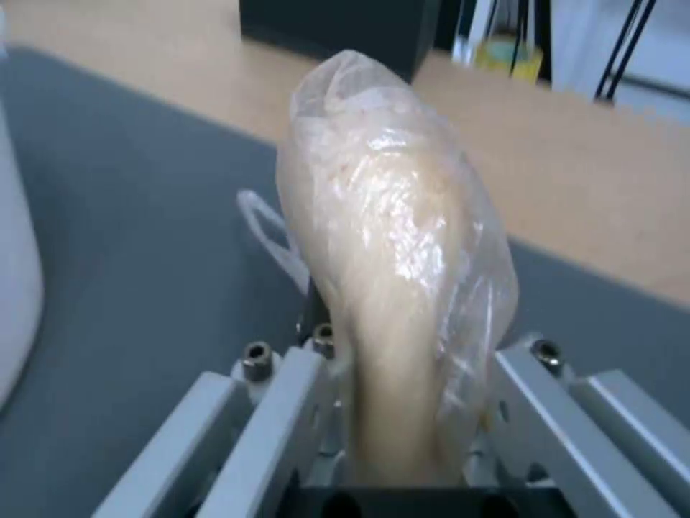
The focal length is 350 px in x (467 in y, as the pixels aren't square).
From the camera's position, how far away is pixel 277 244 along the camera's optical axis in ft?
0.65

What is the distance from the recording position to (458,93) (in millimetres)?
359

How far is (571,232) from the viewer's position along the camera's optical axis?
0.23 meters

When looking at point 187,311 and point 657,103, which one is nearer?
point 187,311

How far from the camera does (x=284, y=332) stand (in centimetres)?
16.5

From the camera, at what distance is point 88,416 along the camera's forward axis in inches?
5.31

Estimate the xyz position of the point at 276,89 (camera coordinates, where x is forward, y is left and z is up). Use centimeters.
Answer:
(32.0, 6.4, 11.6)

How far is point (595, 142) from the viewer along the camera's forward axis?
1.059 feet

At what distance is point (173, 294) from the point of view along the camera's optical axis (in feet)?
0.57

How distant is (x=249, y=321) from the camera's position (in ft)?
0.55

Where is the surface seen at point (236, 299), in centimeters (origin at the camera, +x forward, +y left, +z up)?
(17.5, 5.5, -1.5)

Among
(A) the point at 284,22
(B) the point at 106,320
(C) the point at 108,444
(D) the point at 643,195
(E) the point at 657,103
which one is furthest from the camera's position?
(E) the point at 657,103

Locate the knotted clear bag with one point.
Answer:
(395, 288)

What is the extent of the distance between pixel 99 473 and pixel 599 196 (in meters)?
0.33

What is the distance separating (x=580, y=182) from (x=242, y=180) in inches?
10.18

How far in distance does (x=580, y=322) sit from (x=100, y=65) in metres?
0.41

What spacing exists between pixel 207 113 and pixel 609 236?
30.5cm

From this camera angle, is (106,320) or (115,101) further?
(115,101)
